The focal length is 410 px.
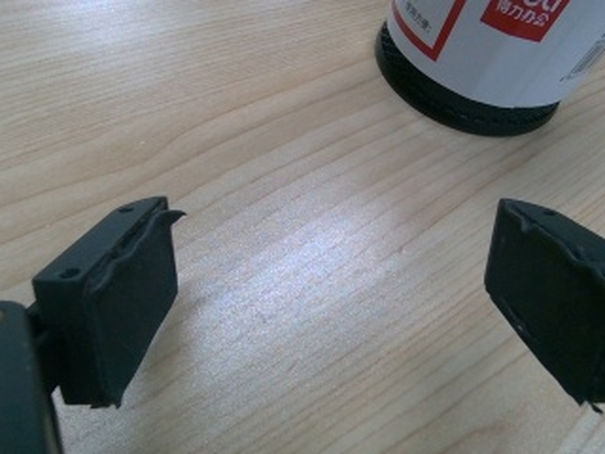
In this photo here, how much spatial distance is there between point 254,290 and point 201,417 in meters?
0.036

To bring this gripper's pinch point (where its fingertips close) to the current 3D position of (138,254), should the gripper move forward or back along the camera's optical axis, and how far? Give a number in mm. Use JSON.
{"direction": "back", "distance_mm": 31}

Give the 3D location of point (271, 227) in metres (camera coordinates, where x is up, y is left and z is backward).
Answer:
(0.000, 0.010, -0.130)

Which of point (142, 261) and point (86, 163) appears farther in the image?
point (86, 163)

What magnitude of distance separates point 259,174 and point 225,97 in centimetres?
3.8

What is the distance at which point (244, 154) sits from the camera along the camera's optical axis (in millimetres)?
143

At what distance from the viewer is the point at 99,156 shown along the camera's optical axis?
136 mm

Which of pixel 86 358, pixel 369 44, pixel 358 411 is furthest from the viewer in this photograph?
pixel 369 44

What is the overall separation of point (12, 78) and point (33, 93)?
0.011 meters

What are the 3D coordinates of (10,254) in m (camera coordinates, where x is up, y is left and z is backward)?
(-0.008, 0.083, -0.116)

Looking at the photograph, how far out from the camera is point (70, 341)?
67 millimetres

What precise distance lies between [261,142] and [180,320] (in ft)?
0.223

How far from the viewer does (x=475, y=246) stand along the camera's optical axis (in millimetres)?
136

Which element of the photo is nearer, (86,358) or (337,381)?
(86,358)

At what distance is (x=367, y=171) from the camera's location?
14.6 centimetres

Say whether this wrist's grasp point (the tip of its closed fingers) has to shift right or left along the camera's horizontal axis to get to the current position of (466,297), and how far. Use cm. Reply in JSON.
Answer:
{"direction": "right", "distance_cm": 4.0}

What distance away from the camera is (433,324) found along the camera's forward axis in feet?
0.396

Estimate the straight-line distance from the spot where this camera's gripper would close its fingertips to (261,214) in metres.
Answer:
0.032

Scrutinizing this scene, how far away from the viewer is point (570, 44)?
12.9 cm

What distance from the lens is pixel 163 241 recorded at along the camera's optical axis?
94mm

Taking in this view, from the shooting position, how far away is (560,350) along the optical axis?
76 millimetres

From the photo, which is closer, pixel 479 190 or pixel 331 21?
pixel 479 190

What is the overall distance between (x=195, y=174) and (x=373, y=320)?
74 mm

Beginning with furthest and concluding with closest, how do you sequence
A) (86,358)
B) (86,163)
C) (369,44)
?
(369,44), (86,163), (86,358)

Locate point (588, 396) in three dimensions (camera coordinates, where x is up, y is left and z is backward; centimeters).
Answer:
(-2.9, -5.0, -7.0)

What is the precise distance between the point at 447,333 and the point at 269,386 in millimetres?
54

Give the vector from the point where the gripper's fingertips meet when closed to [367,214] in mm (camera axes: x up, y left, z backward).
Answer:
(6, -11, -26)
